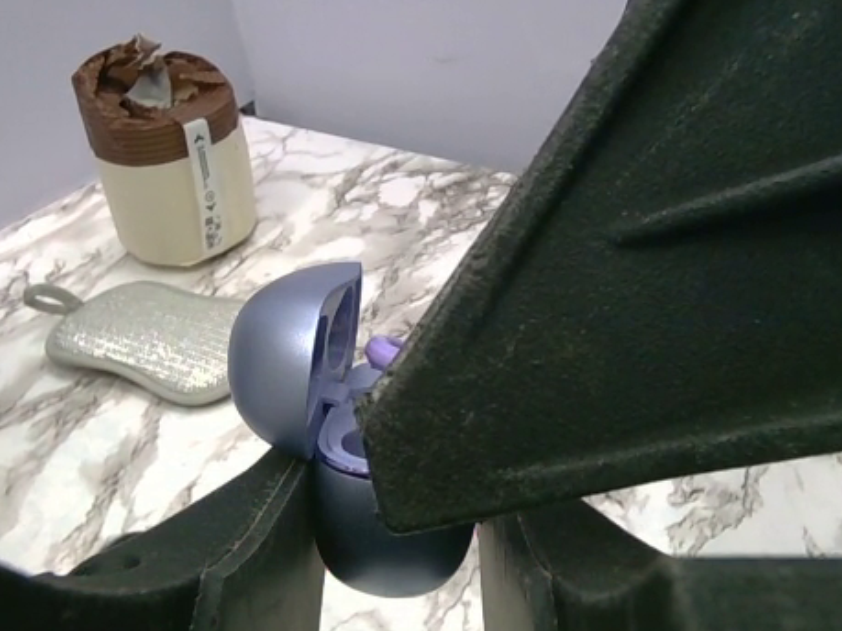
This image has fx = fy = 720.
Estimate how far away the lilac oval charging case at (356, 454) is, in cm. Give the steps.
Real size ≈ 5.4 cm
Edge pixels: (271, 282), (425, 591)
Size in pixels = sqrt((425 - 271)^2 + (591 - 282)^2) = 345 px
Depth = focal length * real size / size in pixels = 720 * 5.4 / 345 = 11.3 cm
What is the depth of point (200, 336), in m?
0.46
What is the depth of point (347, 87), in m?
0.75
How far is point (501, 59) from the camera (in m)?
0.65
